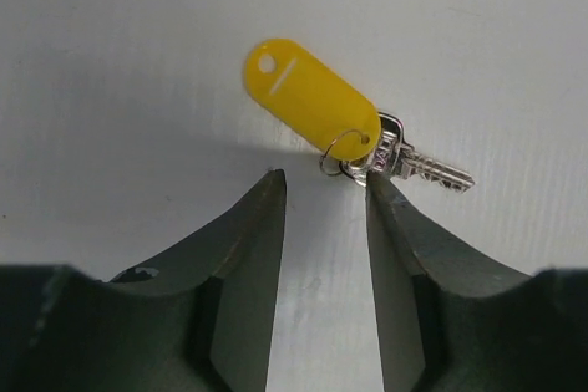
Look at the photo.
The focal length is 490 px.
If things can only be pushed rightward in the camera's view, which of the key @ <394, 158> or the yellow tag @ <285, 80> should be pushed to widen the gap between them?
the key
Scanning the photo from top to bottom, which of the key @ <394, 158> or the yellow tag @ <285, 80> would you reach last?
the key
In the horizontal range covered by the yellow tag @ <285, 80> and the key @ <394, 158>, is the yellow tag @ <285, 80> at the right or left end?
left
